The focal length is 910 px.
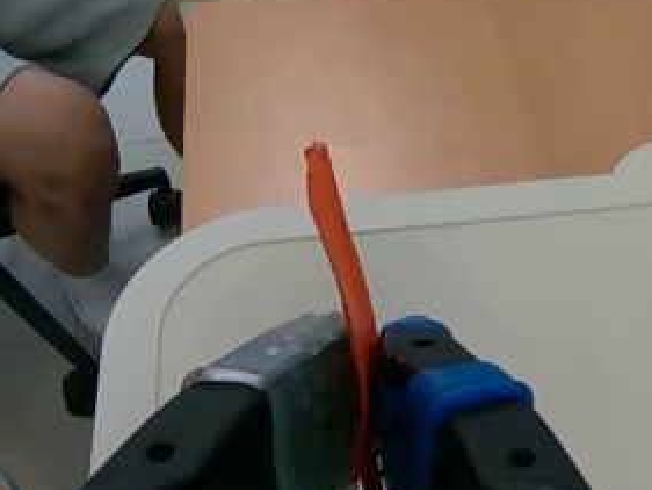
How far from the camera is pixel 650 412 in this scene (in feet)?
0.938

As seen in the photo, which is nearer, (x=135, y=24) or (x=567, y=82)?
(x=567, y=82)

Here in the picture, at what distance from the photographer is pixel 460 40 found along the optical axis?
2.492ft

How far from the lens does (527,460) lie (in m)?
0.088

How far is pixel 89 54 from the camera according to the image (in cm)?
115.1

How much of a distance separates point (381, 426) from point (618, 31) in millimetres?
700

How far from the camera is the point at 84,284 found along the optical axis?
1447mm

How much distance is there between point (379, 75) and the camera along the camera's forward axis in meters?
0.740

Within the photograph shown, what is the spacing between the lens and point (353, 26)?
784 millimetres

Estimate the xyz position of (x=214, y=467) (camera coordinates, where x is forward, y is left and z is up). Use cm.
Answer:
(8.9, 1.1, -2.2)

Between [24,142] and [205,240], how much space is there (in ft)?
2.265

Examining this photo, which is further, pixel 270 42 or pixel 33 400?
pixel 33 400

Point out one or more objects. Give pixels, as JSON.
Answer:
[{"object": "handle", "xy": [344, 279]}]

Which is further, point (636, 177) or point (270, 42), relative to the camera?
point (270, 42)

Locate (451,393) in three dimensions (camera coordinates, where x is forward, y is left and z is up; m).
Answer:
(0.099, -0.014, -0.016)

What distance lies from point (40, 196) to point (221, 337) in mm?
760

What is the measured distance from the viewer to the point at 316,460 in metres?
0.114

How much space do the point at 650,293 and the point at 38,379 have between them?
50.67 inches
